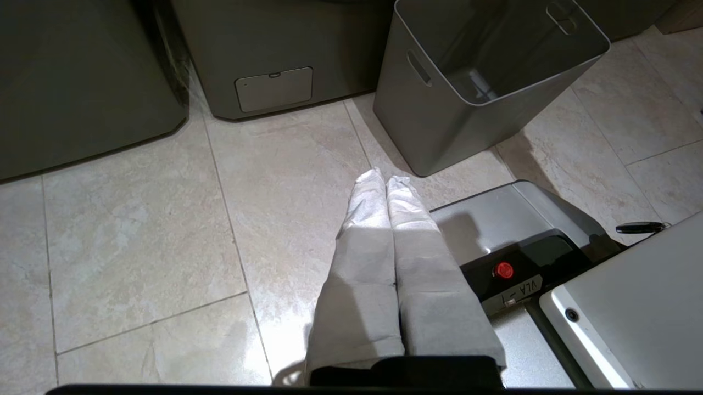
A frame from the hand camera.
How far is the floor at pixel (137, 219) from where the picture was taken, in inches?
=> Looking through the camera, the floor at pixel (137, 219) is about 29.4 inches away.
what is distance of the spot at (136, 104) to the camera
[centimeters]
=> The camera is separated from the spot at (136, 104) by 69.0 centimeters.
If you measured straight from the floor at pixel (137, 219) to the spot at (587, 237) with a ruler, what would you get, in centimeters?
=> In the real scene, the floor at pixel (137, 219) and the spot at (587, 237) are separated by 83.1 centimeters, point to point.
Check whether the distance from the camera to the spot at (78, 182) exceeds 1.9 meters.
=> no
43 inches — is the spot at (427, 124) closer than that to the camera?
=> yes
